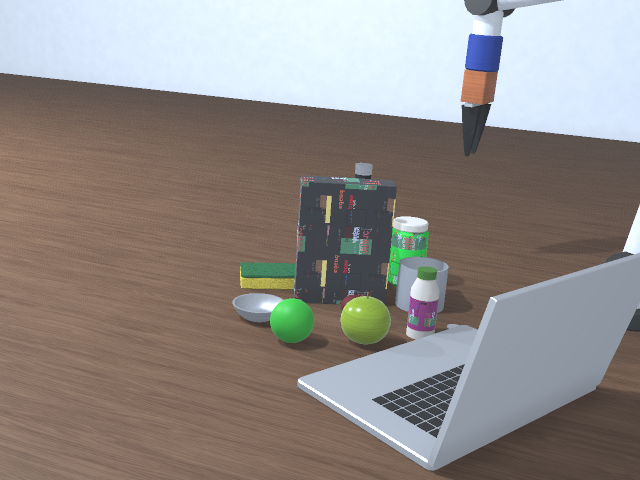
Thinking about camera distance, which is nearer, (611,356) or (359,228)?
(611,356)

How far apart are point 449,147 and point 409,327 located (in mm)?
2080

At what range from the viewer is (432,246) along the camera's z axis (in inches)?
65.49

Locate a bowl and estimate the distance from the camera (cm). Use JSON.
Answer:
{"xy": [256, 305], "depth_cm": 122.3}

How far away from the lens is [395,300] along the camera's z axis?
1299mm

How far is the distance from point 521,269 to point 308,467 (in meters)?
0.88

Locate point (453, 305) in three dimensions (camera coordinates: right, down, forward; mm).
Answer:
(238, 117, 1311)

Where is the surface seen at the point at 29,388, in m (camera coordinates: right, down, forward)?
(-0.366, 0.187, 0.927)

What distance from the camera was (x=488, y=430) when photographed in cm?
85.3

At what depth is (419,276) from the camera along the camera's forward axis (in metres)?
1.14

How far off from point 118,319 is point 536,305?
66.6 cm

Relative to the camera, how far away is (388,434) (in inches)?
33.70

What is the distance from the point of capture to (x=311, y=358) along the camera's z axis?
1064 millimetres

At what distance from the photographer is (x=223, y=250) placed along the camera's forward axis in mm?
1530

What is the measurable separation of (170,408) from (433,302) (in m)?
0.44

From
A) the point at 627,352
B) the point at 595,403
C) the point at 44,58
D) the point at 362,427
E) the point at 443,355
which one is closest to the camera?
the point at 362,427

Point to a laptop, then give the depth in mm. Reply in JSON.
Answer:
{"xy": [502, 371], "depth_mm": 797}

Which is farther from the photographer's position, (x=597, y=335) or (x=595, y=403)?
(x=595, y=403)

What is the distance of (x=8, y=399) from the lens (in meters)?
0.90
